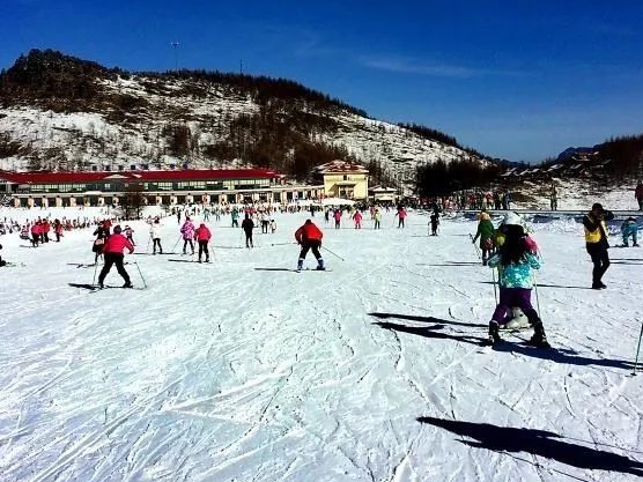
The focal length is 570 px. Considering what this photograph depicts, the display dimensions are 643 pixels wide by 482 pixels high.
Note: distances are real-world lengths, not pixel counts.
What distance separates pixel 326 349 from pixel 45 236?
25694mm

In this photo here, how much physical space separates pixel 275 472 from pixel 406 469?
0.85m

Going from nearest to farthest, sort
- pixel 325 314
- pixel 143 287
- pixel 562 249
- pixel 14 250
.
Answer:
pixel 325 314 → pixel 143 287 → pixel 562 249 → pixel 14 250

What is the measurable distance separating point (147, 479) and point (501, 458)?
2.33 metres

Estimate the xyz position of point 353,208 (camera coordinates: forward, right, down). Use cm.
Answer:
(5949, 323, -339)

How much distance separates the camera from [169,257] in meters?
18.7

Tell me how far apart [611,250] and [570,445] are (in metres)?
15.3

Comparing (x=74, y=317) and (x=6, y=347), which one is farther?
(x=74, y=317)

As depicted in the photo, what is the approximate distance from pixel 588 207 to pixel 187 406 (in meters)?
36.9

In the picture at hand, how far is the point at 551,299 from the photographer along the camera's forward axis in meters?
9.38

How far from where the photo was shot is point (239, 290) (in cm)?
1119

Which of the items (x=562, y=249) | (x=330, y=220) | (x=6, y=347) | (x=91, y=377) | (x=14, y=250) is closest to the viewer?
(x=91, y=377)

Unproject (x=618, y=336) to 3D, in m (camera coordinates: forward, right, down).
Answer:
(6.94, 3.44, 1.10)

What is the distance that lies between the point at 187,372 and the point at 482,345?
329 cm

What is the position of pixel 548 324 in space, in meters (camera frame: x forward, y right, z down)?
(7.68, 2.94, 1.07)

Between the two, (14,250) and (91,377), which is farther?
(14,250)

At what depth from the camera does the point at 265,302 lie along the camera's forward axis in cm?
985

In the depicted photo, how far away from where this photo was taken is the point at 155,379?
585 centimetres

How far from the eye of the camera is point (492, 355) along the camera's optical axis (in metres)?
6.27

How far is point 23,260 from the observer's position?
19568 mm

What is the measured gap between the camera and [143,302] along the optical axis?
10168mm

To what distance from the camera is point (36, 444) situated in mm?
4381

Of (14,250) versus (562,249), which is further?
(14,250)
